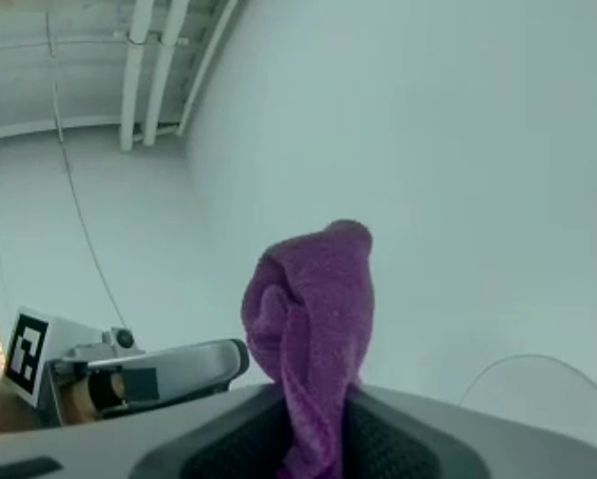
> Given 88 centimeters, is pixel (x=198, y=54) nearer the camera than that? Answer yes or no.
No.
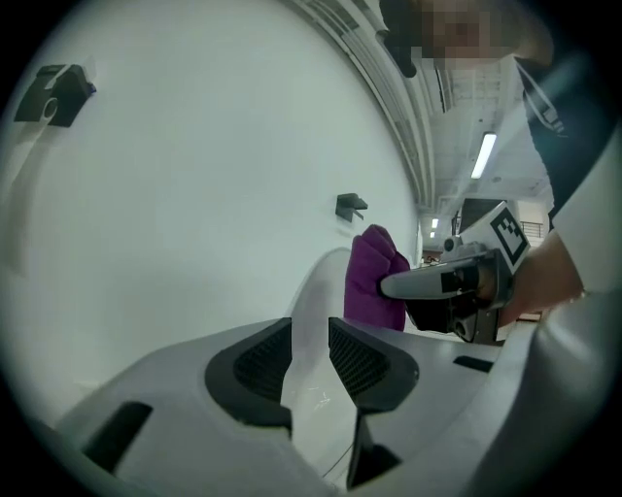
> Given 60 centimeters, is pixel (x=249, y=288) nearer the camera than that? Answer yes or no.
Yes.
